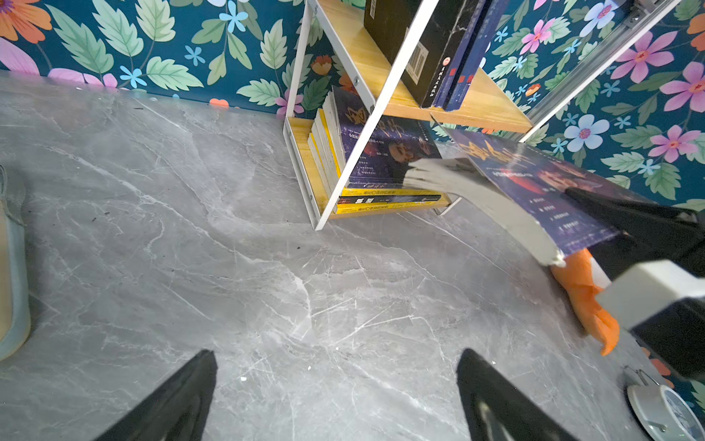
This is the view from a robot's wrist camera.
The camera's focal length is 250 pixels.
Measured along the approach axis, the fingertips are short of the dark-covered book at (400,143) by 0.358 m.
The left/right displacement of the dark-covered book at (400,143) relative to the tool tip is 0.108 m to the right.
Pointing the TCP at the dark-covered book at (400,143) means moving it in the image up.
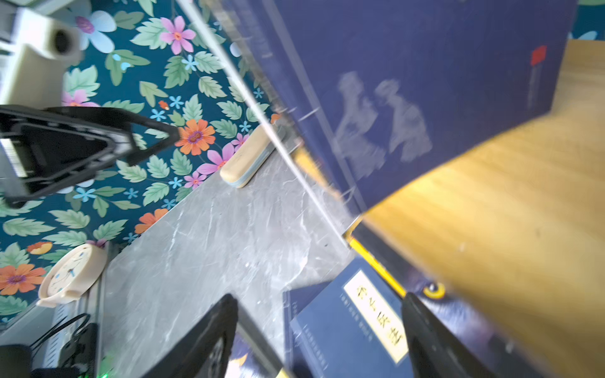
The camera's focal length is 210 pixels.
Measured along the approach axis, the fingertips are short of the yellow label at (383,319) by 0.096 m.
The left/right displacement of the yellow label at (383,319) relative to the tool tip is 0.082 m to the right.
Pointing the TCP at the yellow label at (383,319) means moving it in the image down.
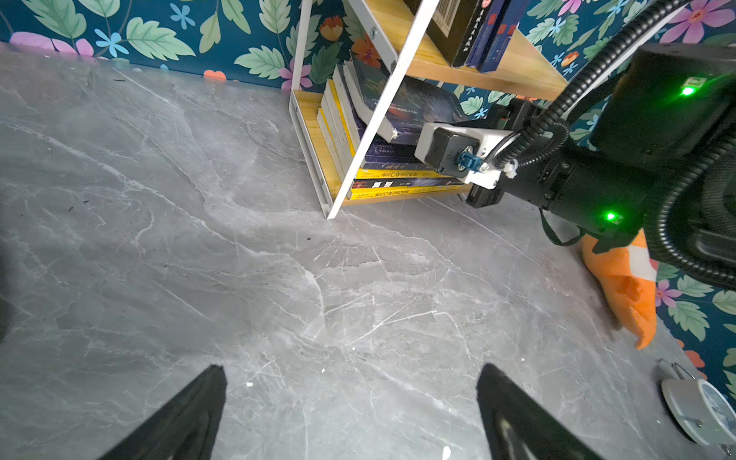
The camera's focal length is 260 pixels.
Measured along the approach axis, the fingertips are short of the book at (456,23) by 0.173 m.
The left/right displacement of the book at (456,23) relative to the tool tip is 0.080 m to the right.
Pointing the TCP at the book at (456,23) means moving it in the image up.
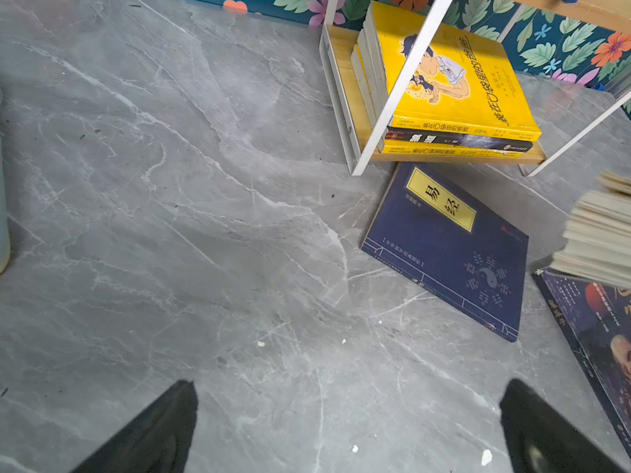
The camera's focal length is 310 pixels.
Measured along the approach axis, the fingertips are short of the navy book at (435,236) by 0.240 m.
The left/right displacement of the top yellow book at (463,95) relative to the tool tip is 0.137 m to the right.
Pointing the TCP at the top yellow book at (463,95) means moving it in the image up.
